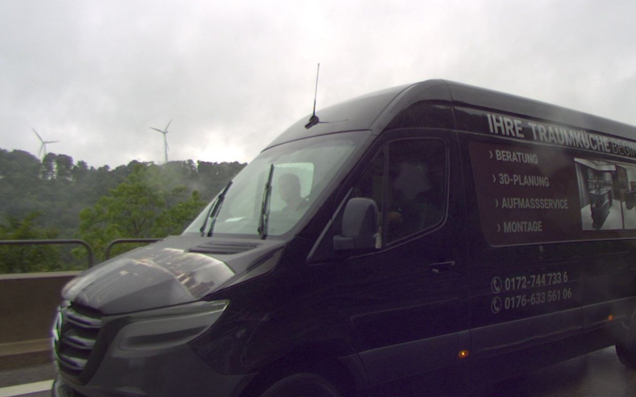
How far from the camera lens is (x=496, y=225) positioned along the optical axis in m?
3.85

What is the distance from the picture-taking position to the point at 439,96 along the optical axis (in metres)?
3.72

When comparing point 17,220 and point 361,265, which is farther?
point 17,220

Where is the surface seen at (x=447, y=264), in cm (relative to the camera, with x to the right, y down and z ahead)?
(90, 44, 356)

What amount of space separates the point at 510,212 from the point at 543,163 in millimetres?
711

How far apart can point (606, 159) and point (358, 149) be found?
2.68m

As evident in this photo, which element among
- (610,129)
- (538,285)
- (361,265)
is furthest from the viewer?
(610,129)

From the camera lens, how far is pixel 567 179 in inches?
175

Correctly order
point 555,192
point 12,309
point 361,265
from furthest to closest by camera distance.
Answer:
point 12,309 → point 555,192 → point 361,265

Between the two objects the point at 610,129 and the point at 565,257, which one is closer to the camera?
the point at 565,257

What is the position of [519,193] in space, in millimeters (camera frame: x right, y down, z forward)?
(1608, -40, 4061)

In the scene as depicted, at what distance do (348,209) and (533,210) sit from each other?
1596 mm

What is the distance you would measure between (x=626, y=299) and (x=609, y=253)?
50 centimetres

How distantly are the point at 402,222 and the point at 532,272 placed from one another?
1319 mm

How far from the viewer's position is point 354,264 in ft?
10.2

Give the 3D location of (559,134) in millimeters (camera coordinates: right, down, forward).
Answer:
(2140, -546, 4478)

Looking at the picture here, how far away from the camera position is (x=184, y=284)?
3.16 meters

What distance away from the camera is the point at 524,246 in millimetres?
3926

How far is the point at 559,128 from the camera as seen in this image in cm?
438

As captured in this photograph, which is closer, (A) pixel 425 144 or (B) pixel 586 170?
(A) pixel 425 144

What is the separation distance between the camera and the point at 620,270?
15.3ft

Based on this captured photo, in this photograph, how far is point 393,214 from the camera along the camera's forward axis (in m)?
3.17

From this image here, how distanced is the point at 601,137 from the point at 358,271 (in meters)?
3.17
